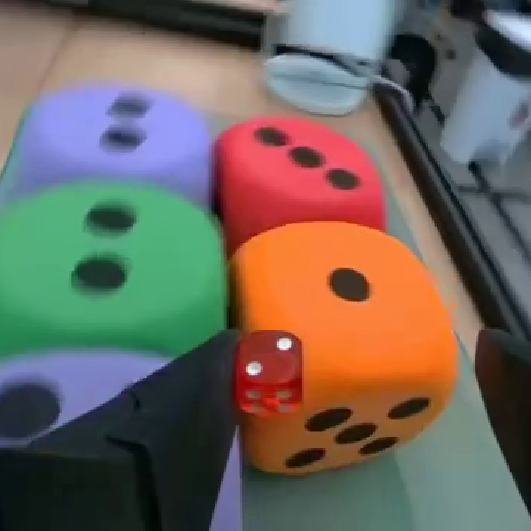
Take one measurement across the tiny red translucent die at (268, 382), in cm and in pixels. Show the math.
Physical size ≈ 1.8 cm
Opposite edges: (268, 331), (268, 415)
Size in the image = 415 - 331 = 84 px
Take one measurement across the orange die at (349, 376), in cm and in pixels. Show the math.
Physical size ≈ 9.7 cm
Opposite edges: (338, 221), (355, 461)
Size in the image = √((355 - 338)² + (461 - 221)²) = 241 px
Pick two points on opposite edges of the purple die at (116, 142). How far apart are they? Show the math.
Physical size ≈ 7.7 cm
Opposite edges: (20, 136), (211, 148)
Size in the image = √((211 - 20)² + (148 - 136)²) = 191 px
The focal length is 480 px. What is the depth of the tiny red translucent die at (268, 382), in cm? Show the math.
Depth = focal length × physical size / size in the image = 480 × 1.8 / 84 = 10.3 cm
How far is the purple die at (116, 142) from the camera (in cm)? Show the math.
Depth = focal length × physical size / size in the image = 480 × 7.7 / 191 = 19.4 cm
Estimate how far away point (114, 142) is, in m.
0.20
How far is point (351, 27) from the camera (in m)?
0.39
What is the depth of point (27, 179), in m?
0.18
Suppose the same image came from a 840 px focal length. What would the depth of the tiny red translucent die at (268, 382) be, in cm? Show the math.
Depth = focal length × physical size / size in the image = 840 × 1.8 / 84 = 18.0 cm
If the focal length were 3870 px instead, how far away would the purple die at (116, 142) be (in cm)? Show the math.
Depth = focal length × physical size / size in the image = 3870 × 7.7 / 191 = 156.0 cm
